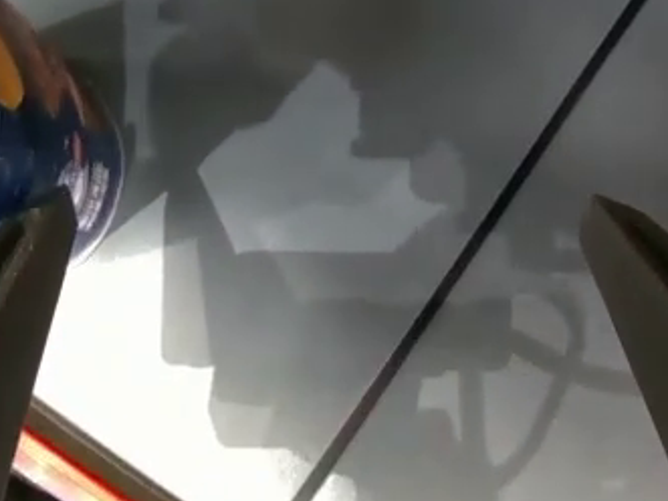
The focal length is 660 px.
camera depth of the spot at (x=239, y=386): 18.5 cm
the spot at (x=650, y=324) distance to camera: 10.5 cm
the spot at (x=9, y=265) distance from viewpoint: 9.3 cm
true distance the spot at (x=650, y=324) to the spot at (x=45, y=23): 17.6 cm
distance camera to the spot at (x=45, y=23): 18.8 cm
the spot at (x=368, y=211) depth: 19.3 cm
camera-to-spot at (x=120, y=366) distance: 18.3 cm
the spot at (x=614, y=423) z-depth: 19.4 cm
